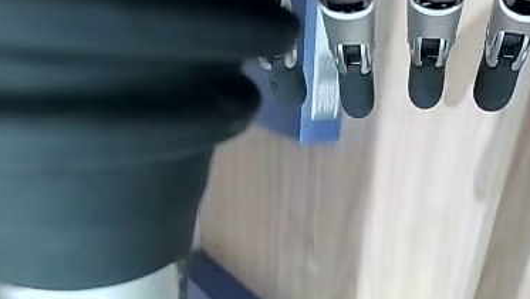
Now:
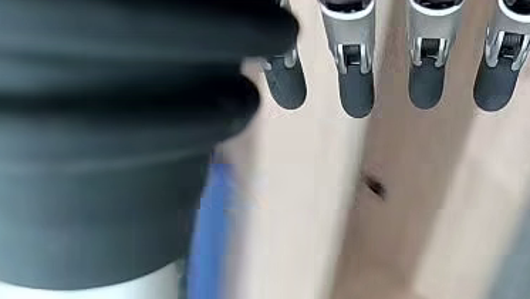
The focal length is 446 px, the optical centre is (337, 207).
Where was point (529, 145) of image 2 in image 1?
out of view
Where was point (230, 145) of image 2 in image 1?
out of view
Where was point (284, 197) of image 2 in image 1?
out of view
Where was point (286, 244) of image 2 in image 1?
out of view
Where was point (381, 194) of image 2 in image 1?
out of view
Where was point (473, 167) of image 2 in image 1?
out of view
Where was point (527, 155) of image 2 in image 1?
out of view
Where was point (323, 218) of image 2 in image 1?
out of view
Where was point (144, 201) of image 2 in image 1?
on the gripper
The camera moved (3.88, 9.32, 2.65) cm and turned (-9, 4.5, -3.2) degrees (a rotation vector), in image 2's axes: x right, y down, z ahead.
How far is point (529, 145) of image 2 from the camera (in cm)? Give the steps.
In image 1: out of view, so can't triangulate
Depth by eye ≈ 61.3 cm
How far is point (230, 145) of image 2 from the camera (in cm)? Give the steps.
In image 1: out of view, so can't triangulate
Depth by eye ≈ 41.0 cm
